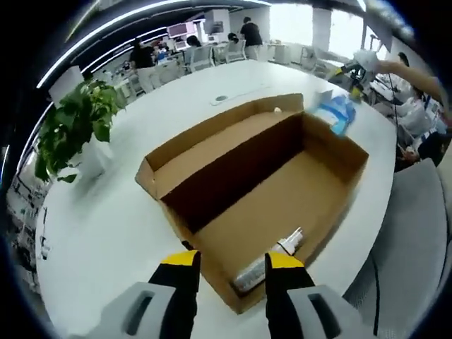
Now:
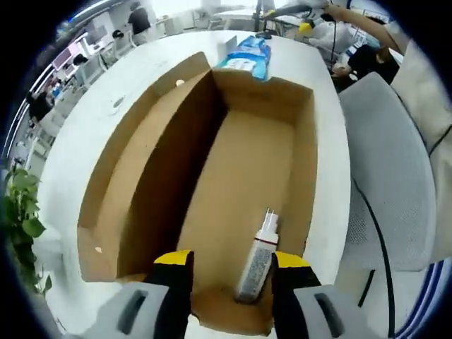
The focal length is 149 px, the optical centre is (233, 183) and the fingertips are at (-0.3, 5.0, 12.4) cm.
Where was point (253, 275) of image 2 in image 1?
[258, 270]
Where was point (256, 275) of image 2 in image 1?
[259, 270]
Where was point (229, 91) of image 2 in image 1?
[309, 134]
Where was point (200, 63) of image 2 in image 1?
[297, 102]
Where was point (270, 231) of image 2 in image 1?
[292, 244]
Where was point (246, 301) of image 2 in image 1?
[239, 289]
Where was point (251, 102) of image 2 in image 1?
[322, 150]
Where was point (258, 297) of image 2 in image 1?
[249, 290]
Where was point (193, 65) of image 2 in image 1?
[291, 101]
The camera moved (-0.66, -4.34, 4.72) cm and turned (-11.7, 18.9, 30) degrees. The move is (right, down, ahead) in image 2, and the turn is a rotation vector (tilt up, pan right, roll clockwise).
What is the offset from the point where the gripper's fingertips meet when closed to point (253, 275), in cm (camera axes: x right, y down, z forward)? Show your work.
Same point in image 1: (258, 270)
Lens distortion: too large to triangulate
Depth by eye ≈ 14.3 cm
Right of the camera ≈ 2.3 cm
Down from the camera ≈ 10.2 cm
From the fingertips = (right, down, depth) - fingertips = (2.3, 10.2, 14.3) - (-0.3, 5.0, 12.4) = (2.6, 5.2, 1.9) cm
Between the fingers? no
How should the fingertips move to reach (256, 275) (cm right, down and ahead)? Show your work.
Same point in image 1: (259, 270)
Lens distortion: too large to triangulate
Depth by eye ≈ 14.3 cm
Right of the camera ≈ 2.5 cm
Down from the camera ≈ 10.2 cm
From the fingertips = (right, down, depth) - fingertips = (2.5, 10.2, 14.3) - (-0.3, 5.0, 12.4) = (2.8, 5.2, 1.9) cm
Between the fingers? no
